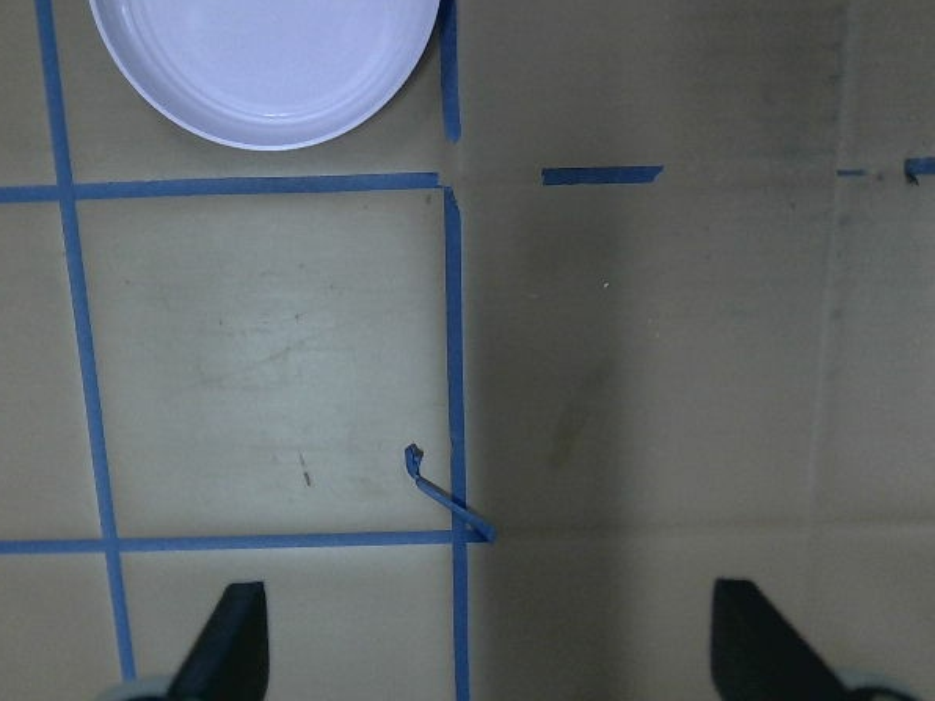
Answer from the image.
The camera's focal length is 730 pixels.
1. how far sideways is the plate at (267,49) from the tool tip
In cm, please.
left 11.2
2. Give the along-axis distance from the fingertip plane to the plate at (267,49). In cm, please.
28.7
